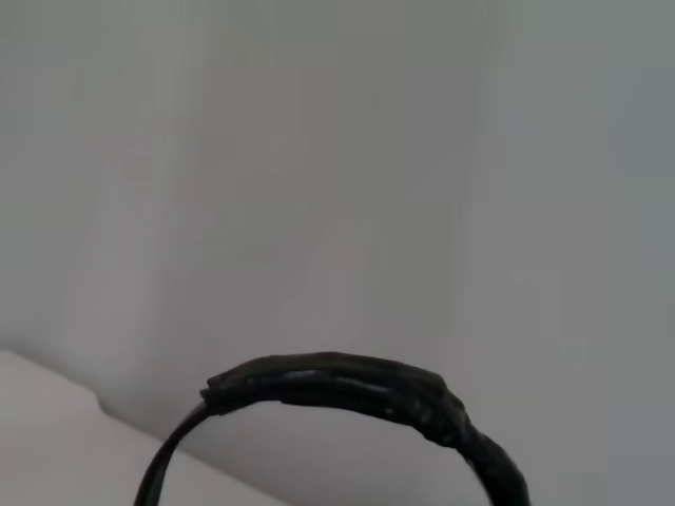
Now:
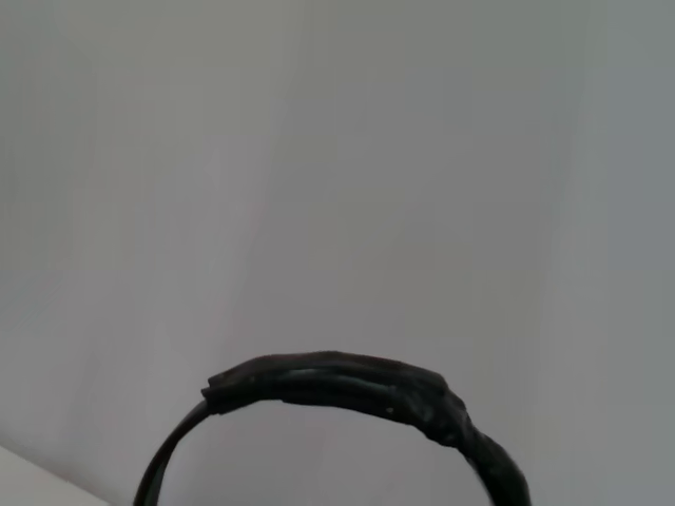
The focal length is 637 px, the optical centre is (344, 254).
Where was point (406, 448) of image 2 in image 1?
[344, 303]
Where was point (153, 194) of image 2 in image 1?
[96, 63]
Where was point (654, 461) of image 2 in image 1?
[576, 300]
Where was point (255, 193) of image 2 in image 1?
[197, 55]
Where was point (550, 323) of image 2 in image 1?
[482, 171]
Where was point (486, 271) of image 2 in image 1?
[423, 123]
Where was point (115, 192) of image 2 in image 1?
[58, 63]
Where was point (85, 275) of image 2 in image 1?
[33, 151]
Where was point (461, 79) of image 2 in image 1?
out of view
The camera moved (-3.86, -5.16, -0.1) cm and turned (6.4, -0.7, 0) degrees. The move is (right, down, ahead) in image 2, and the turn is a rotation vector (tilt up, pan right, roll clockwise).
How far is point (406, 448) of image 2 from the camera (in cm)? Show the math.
Match in image 1: (344, 303)
Lens distortion: small
Corrected for the turn = (344, 303) rotated by (-6.4, 0.7, 0) degrees = (352, 376)
Shift in y = 376 - 448 = -72 px
Pixels from centre = 376 - 254 = 122 px
Depth = (focal length * move down - pixels from centre * move ahead) / shift = (637 * (-5.16) - 122 * (-0.1)) / (-72) = (-3286.92 - (-12.2)) / (-72) = -3274.72 / (-72) = 45.5 cm
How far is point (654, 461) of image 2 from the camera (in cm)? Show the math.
Match in image 1: (576, 300)
Lens distortion: small
Corrected for the turn = (576, 300) rotated by (-6.4, 0.7, 0) degrees = (588, 373)
Shift in y = 373 - 461 = -88 px
Pixels from centre = 373 - 254 = 119 px
Depth = (focal length * move down - pixels from centre * move ahead) / shift = (637 * (-5.16) - 119 * (-0.1)) / (-88) = (-3286.92 - (-11.9)) / (-88) = -3275.02 / (-88) = 37.2 cm
